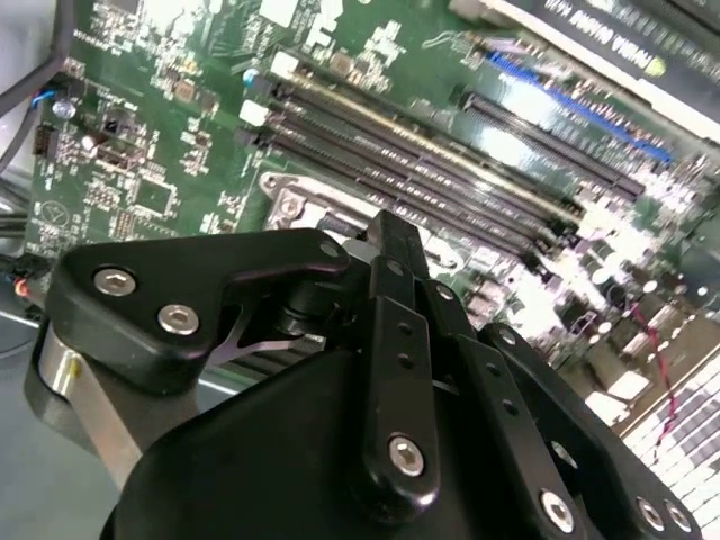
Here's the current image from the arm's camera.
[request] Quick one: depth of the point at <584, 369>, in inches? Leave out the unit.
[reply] 9.4
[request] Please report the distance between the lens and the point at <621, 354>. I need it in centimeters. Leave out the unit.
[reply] 22.7
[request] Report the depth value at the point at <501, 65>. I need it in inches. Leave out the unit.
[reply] 6.8
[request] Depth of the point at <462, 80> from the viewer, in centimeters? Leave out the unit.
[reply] 17.9
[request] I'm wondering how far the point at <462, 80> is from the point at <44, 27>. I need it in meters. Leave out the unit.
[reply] 0.167
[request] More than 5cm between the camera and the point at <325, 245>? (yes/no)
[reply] yes
